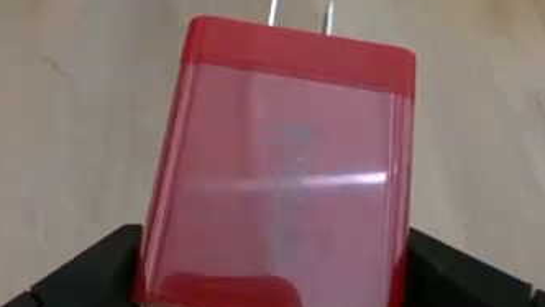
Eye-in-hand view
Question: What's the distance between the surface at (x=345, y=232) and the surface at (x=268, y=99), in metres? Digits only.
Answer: 0.027

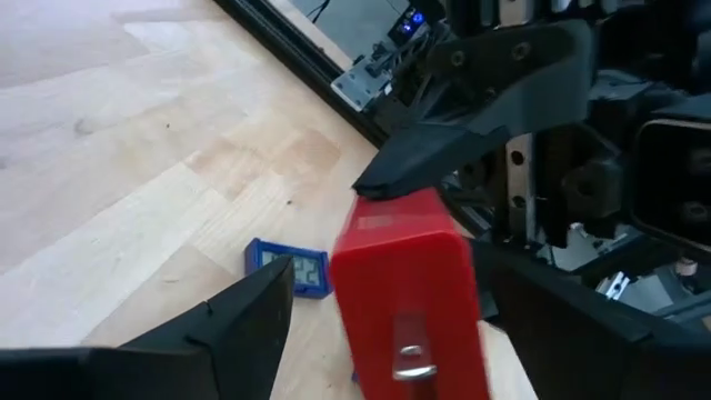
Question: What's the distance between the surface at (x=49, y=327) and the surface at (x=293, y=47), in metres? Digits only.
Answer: 0.384

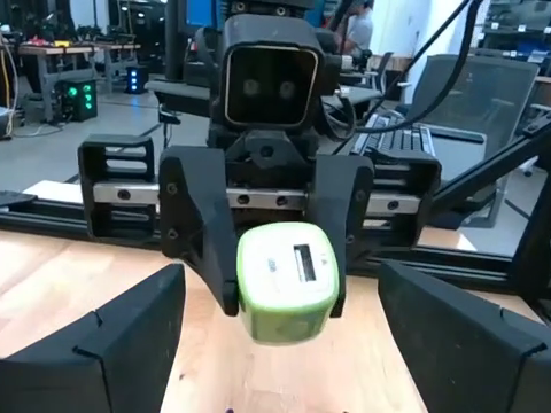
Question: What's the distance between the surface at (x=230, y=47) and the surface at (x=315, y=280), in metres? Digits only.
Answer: 0.118

